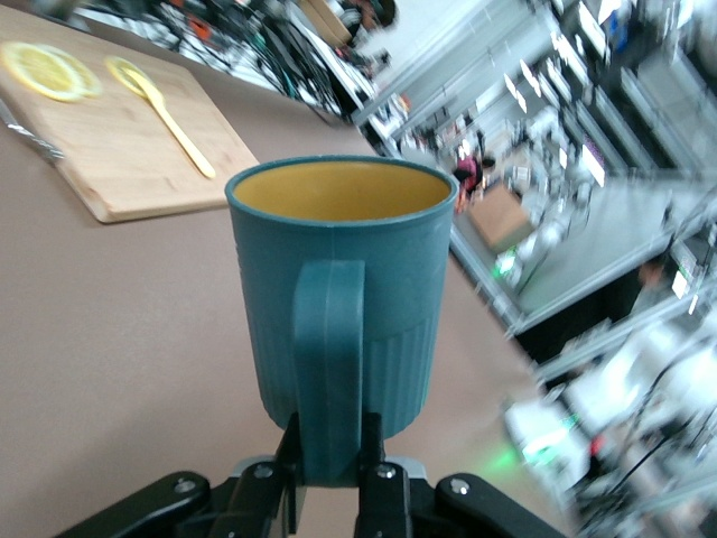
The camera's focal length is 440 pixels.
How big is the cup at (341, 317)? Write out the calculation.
True size ≈ 12.1 cm
Endpoints: (341, 156), (341, 485)
Size in pixels = 485 - 156 = 329 px
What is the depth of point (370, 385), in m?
0.146
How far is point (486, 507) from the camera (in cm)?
10.1
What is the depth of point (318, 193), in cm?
17.9
